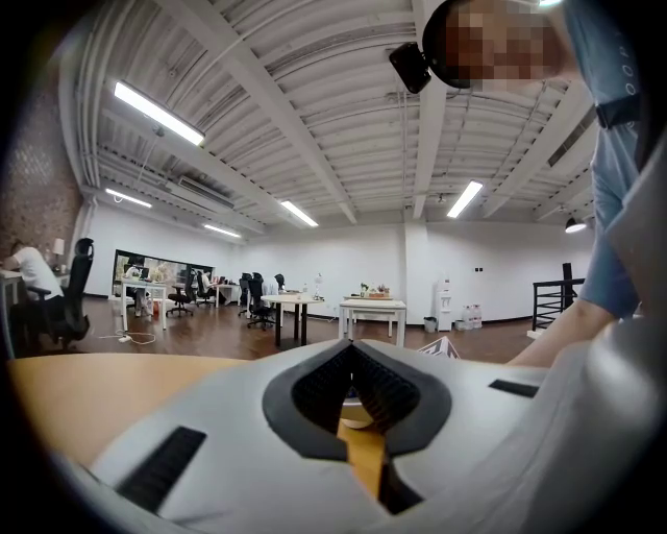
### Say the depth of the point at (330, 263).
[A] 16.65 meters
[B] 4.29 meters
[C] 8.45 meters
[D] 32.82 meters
B

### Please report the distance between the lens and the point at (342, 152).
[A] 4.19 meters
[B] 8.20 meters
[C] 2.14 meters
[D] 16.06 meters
C

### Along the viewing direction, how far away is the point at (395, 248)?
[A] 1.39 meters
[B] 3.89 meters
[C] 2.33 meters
B

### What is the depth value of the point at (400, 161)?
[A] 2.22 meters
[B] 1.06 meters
A

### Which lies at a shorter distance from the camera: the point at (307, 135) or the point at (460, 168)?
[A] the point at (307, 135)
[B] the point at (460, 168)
A

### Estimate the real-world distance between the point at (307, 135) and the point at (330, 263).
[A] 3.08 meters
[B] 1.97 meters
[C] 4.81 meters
A

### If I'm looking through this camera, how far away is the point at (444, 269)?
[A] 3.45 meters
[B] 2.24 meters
A

